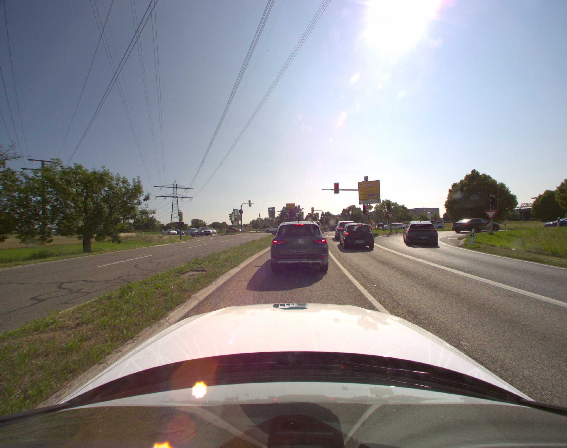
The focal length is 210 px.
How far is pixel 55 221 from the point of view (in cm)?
1224

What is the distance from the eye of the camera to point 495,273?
6005 mm

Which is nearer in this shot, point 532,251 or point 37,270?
point 37,270

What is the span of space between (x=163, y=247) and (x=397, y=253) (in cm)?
1459

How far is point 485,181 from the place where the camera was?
38088 millimetres

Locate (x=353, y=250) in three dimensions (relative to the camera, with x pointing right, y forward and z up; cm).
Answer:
(350, 1129, -148)

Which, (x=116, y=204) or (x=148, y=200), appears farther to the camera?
(x=148, y=200)

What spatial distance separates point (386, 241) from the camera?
1593cm

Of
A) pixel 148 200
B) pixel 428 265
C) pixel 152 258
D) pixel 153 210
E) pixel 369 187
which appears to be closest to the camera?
pixel 428 265

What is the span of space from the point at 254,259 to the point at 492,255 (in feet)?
33.5

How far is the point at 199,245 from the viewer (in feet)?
51.1

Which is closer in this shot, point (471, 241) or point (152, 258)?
point (152, 258)

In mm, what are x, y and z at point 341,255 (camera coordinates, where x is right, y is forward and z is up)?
(2435, 9530, -1468)

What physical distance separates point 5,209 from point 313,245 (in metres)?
17.2

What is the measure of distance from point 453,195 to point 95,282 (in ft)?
167

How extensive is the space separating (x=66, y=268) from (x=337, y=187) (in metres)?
24.7

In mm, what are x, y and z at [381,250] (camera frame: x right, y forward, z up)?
(4881, 11031, -1437)

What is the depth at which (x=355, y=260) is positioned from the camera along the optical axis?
851 cm

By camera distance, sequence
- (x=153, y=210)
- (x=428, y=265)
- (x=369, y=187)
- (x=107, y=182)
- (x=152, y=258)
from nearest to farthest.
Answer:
(x=428, y=265), (x=152, y=258), (x=107, y=182), (x=153, y=210), (x=369, y=187)

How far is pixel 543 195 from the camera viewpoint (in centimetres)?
6953

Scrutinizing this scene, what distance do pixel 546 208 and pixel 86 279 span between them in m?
108

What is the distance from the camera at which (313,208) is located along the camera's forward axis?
53.3 m

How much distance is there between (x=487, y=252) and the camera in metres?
9.97
